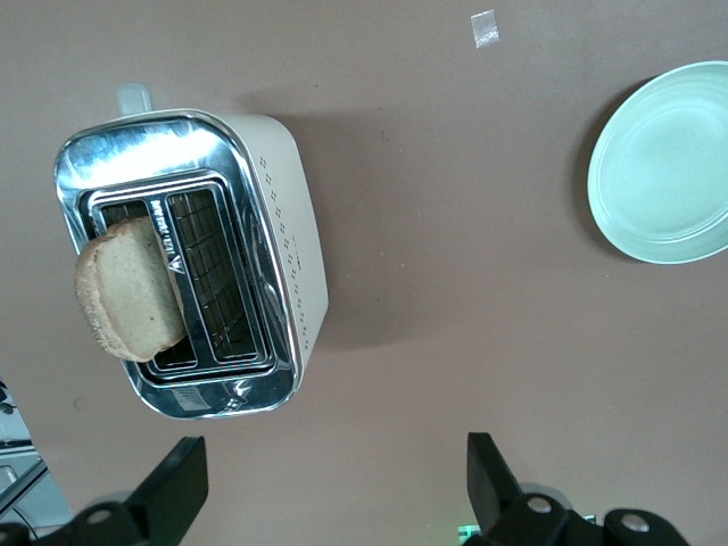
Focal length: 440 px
**If the left half of the photo were blacked out, could you still see the toaster?**
no

**In normalised coordinates running from -1 at the left edge to +1 at the right edge, is the toaster's horizontal coordinate positive or negative?**
negative

